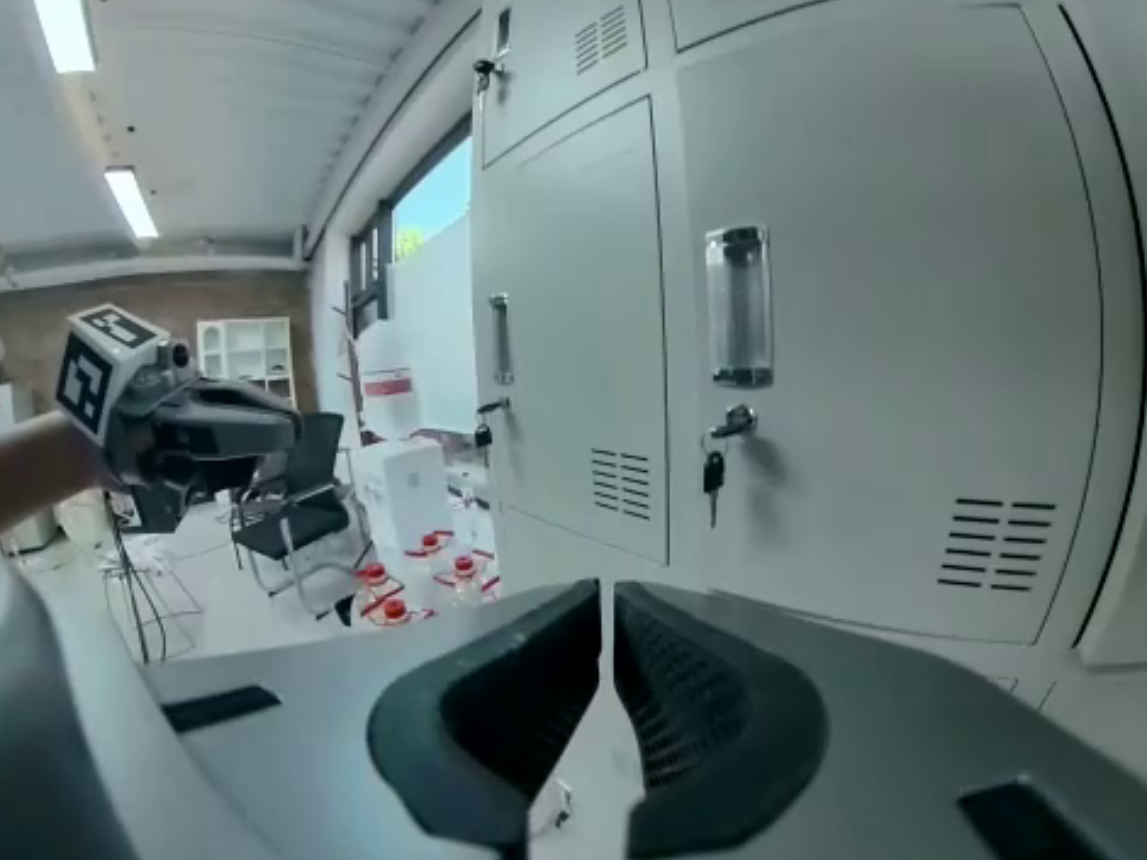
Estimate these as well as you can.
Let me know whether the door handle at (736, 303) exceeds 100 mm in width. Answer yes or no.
no

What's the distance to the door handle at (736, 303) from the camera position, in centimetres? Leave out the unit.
25.6

